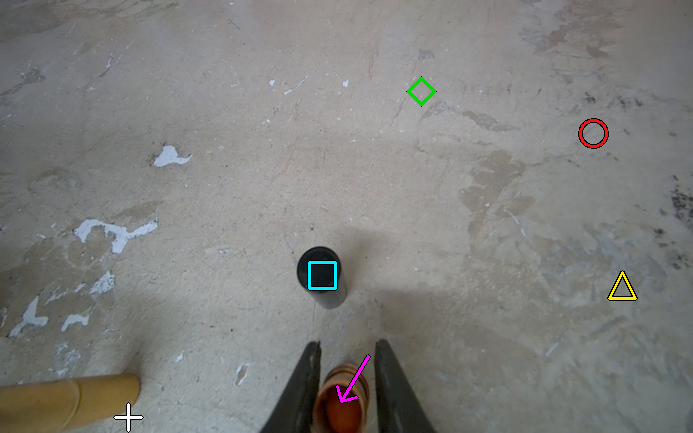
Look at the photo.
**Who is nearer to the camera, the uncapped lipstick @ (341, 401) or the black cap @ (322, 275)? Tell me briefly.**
The uncapped lipstick, it seems.

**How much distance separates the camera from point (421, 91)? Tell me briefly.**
219 millimeters from the camera.

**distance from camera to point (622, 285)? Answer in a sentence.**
Point (622, 285) sits about 140 millimeters away.

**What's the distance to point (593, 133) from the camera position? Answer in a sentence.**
That's 187 millimeters.

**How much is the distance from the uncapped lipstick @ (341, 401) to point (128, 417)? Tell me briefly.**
Straight line: 127 millimeters.

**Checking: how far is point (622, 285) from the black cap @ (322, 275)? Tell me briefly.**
~174 millimeters

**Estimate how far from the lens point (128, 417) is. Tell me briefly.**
Looks like 127 millimeters.

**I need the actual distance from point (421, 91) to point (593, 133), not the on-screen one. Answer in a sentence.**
That's roughly 136 millimeters.

